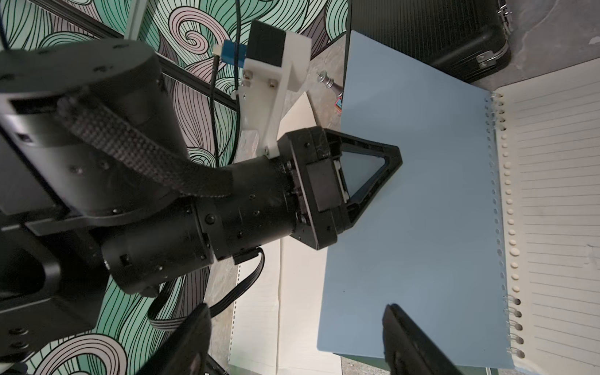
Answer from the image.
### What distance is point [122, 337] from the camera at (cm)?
around 64.0 cm

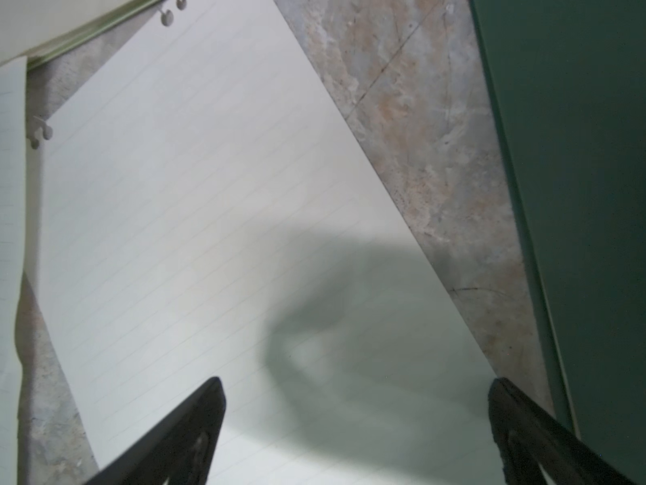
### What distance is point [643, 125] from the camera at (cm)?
around 7.9 cm

